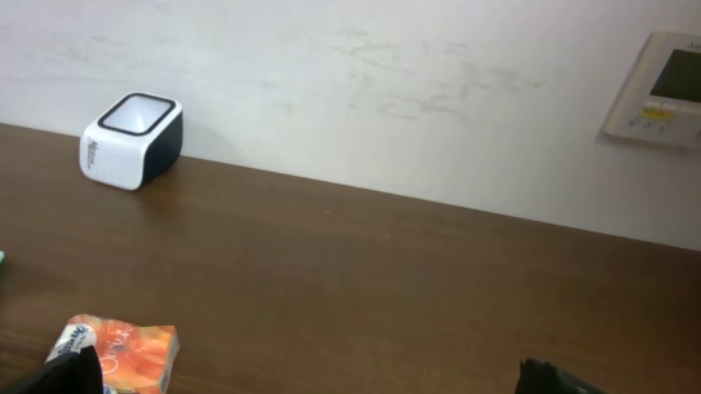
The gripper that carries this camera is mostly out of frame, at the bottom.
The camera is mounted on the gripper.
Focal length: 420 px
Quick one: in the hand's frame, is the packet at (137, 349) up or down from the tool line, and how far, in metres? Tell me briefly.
You'd move 0.118 metres down.
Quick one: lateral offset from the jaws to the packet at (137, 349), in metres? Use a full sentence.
Compared with the fingertips, the packet at (137, 349) sits off to the side by 0.107 metres left.
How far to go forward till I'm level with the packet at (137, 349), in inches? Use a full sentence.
Moving straight along its axis, the tool tip reaches the level of the packet at (137, 349) after 5.7 inches.
